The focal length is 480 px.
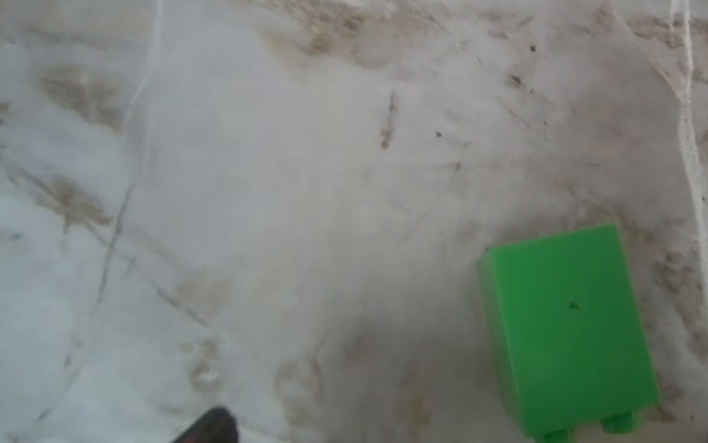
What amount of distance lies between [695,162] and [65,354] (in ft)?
0.62

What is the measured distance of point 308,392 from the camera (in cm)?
14.2

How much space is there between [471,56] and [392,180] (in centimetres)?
4.6

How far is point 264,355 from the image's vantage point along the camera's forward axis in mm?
146

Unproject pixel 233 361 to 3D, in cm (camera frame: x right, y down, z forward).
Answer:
(-2.9, 3.4, 14.7)

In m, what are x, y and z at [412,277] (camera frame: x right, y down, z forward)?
(0.018, 0.015, 0.142)

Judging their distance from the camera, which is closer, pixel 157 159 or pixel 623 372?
pixel 623 372

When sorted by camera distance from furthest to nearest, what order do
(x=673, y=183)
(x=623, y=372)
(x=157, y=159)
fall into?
(x=157, y=159) > (x=673, y=183) > (x=623, y=372)

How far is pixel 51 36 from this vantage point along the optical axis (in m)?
0.17

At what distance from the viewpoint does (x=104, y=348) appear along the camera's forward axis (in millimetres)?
153

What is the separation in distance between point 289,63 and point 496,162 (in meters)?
0.07

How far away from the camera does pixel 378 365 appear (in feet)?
0.46

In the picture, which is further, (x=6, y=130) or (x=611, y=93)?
(x=6, y=130)

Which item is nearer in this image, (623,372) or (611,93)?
(623,372)

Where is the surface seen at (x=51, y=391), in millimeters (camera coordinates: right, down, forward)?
(-74, 39, 153)

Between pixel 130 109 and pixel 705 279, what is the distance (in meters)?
0.18

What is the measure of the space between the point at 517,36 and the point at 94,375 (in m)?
0.15

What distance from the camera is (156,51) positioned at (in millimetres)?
165

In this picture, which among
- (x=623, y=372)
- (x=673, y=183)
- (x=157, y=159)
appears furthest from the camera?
(x=157, y=159)

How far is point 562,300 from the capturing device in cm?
10.5

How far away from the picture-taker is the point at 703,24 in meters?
0.14

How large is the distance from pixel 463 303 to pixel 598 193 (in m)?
0.05

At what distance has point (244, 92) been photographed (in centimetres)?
15.8
